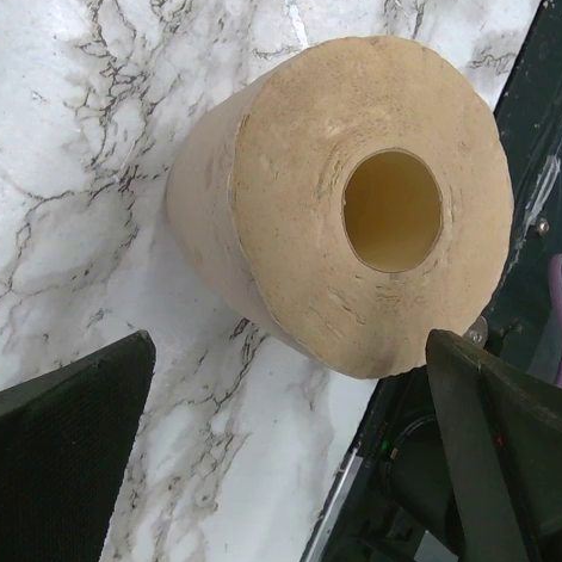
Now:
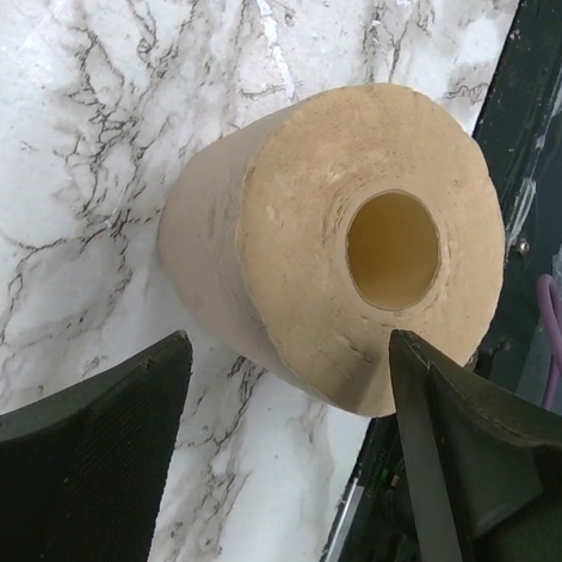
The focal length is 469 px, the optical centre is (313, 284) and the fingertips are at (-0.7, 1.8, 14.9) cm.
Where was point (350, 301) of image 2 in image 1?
[344, 259]
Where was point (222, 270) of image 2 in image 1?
[216, 221]
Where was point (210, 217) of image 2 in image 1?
[208, 169]
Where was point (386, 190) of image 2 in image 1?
[387, 148]
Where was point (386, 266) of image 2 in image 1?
[386, 229]
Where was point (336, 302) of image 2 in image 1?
[330, 260]
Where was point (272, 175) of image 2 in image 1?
[267, 125]
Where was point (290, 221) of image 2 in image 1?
[284, 173]
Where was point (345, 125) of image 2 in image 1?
[347, 78]
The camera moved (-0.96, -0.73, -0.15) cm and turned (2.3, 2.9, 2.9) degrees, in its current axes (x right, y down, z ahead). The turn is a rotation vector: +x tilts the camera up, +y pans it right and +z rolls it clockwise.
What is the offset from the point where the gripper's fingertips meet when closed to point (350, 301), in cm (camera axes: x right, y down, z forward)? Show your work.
In image 1: (344, 259)
Lens distortion: small
With the camera's turn undone = (344, 259) rotated by (-2.3, -2.9, -2.9) degrees = (319, 277)
Shift in x = 319 - 350 = -31 px
Pixels from centre = 319 - 313 = 6 px
Depth = (focal length * move right - pixels from centre * move ahead) / shift = (469 * (-0.96) - 6 * (-0.15)) / (-31) = (-450.24 - (-0.9)) / (-31) = -449.34 / (-31) = 14.5 cm
Right of the camera = (x - centre x) * depth / focal length = (350 - 313) * 14.5 / 469 = 1.1 cm
Down from the camera = (y - centre y) * depth / focal length = (301 - 284) * 14.5 / 469 = 0.5 cm
Offset = (right, down, depth) - fingertips = (1.1, 0.5, 14.5) - (-0.7, 1.8, 14.9) = (1.8, -1.3, -0.4) cm
Between the fingers? maybe
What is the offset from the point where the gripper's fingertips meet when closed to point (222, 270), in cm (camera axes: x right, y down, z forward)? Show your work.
In image 1: (216, 221)
Lens distortion: small
With the camera's turn undone = (216, 221) rotated by (-2.3, -2.9, -2.9) degrees = (189, 245)
Shift in x = 189 - 222 = -33 px
Pixels from centre = 189 - 313 = -124 px
Depth = (focal length * move right - pixels from centre * move ahead) / shift = (469 * (-0.96) - (-124) * (-0.15)) / (-33) = (-450.24 - 18.6) / (-33) = -468.84 / (-33) = 14.2 cm
Right of the camera = (x - centre x) * depth / focal length = (222 - 313) * 14.2 / 469 = -2.8 cm
Down from the camera = (y - centre y) * depth / focal length = (270 - 284) * 14.2 / 469 = -0.4 cm
Offset = (right, down, depth) - fingertips = (-2.8, -0.4, 14.2) - (-0.7, 1.8, 14.9) = (-2.1, -2.2, -0.7) cm
Between the fingers? no
